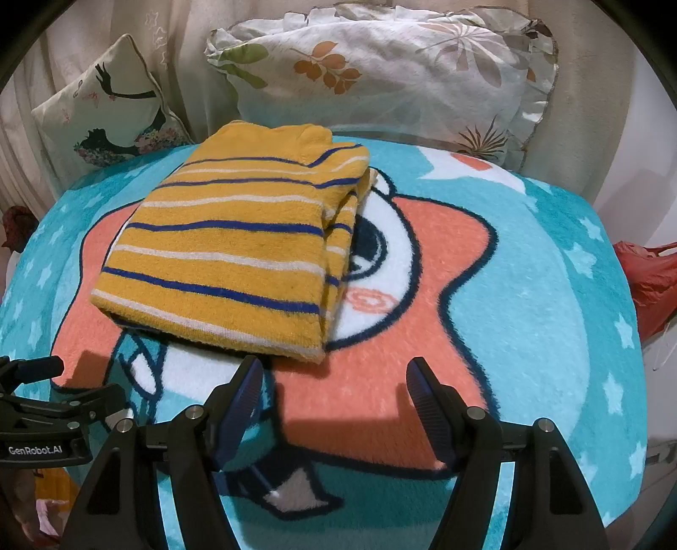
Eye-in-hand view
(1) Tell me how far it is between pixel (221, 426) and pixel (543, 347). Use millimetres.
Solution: Estimated: 228 millimetres.
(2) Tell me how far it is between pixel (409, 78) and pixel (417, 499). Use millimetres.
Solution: Estimated: 403 millimetres.
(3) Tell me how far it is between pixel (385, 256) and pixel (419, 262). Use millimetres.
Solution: Estimated: 29 millimetres.
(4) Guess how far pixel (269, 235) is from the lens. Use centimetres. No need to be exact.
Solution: Depth: 14 centimetres.
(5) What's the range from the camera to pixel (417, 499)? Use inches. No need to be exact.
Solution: The camera is 5 inches from pixel (417, 499).
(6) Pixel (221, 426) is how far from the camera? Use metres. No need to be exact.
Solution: I'd say 0.07 metres.
